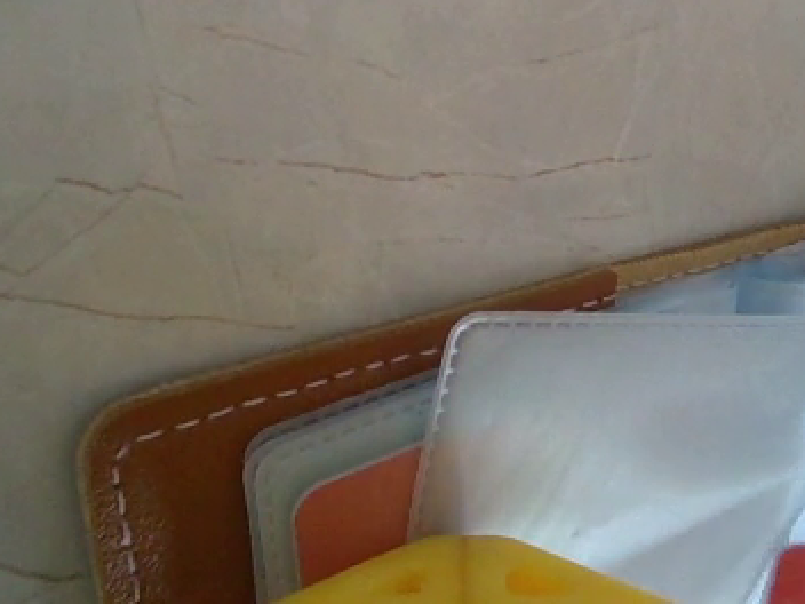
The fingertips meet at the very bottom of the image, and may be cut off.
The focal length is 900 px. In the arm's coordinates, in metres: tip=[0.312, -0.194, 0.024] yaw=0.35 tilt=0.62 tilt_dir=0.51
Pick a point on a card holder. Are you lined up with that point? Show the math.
Card holder: pixel (195, 472)
Where the gripper would land if lowered straight down: (414, 537)
Offset right in the image ≈ -0.024 m
Offset up in the image ≈ 0.022 m
Image right, in the arm's axes = (cos(yaw), sin(yaw)) = (cos(0.35), sin(0.35)) = (0.939, 0.343)
Image up, in the arm's axes = (-sin(yaw), cos(yaw)) = (-0.343, 0.939)
Move = offset right × image right + offset up × image up = -0.024 × (0.939, 0.343) + 0.022 × (-0.343, 0.939) = (-0.030, 0.012) m
Goal = tip + move = (0.312, -0.194) + (-0.030, 0.012) = (0.282, -0.182) m
Distance to move = √((-0.030)² + 0.012²) = 0.032 m
Lined up (within 0.02 m)? 0.032 ≥ 0.02, so no
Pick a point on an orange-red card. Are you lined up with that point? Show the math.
Orange-red card: pixel (351, 518)
Where the gripper would land if lowered straight down: (414, 537)
Offset right in the image ≈ -0.011 m
Offset up in the image ≈ 0.013 m
Image right, in the arm's axes = (cos(yaw), sin(yaw)) = (cos(0.35), sin(0.35)) = (0.939, 0.343)
Image up, in the arm's axes = (-sin(yaw), cos(yaw)) = (-0.343, 0.939)
Move = offset right × image right + offset up × image up = -0.011 × (0.939, 0.343) + 0.013 × (-0.343, 0.939) = (-0.015, 0.008) m
Goal = tip + move = (0.312, -0.194) + (-0.015, 0.008) = (0.297, -0.186) m
Distance to move = √((-0.015)² + 0.008²) = 0.017 m
Lined up (within 0.02 m)? 0.017 < 0.02, so yes
